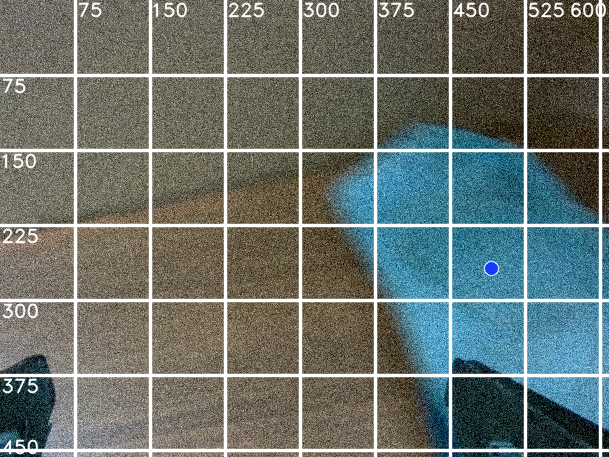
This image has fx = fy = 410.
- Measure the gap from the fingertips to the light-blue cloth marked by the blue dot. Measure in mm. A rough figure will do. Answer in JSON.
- {"result_mm": 322}
